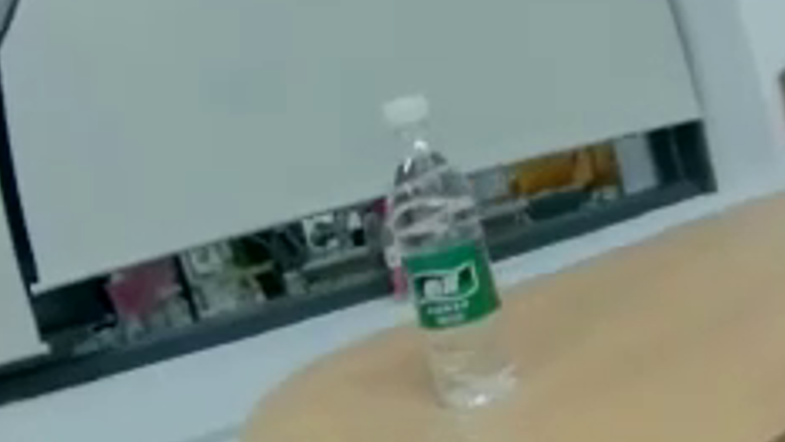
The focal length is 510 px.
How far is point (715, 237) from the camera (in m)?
0.671
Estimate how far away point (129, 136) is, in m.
0.970
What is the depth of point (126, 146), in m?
0.967
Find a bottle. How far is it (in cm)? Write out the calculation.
Pixel: (436, 234)
Endpoints: (393, 262), (482, 242)
Size in the image = sqrt((482 - 393)**2 + (262 - 242)**2) = 91 px
Actual size ~ 6.3 cm
Distance from the camera = focal length * actual size / size in the image = 510 * 6.3 / 91 = 35.3 cm
